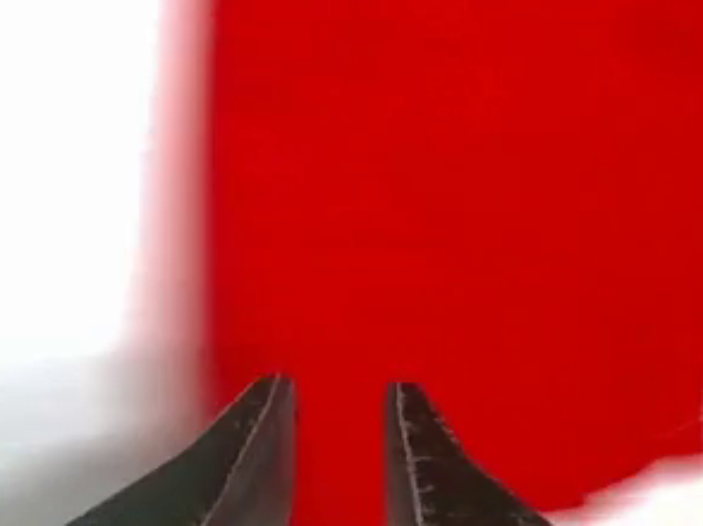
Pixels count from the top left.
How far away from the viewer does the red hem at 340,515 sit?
21.9cm
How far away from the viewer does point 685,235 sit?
27.9cm
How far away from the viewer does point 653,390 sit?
27.8cm
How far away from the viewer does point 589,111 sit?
25.1cm
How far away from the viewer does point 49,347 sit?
17.9cm
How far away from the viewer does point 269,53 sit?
19.8cm
